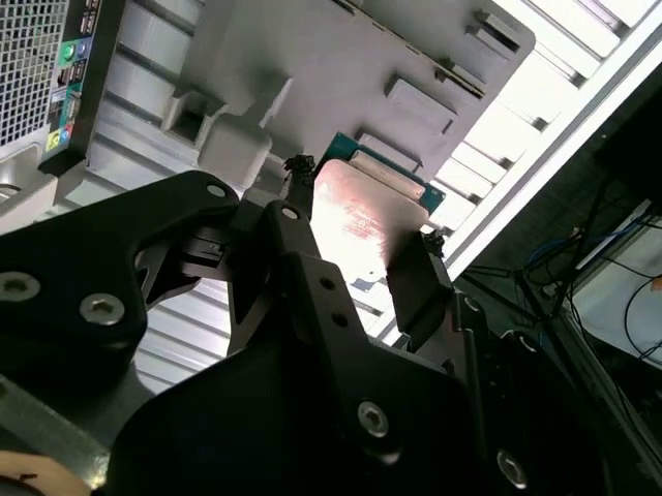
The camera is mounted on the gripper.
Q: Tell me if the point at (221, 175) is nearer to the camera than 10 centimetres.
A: nope
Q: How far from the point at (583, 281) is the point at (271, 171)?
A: 126.7 centimetres
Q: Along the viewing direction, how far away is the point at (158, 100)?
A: 33.1 centimetres
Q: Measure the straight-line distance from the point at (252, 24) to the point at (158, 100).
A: 10.0 centimetres
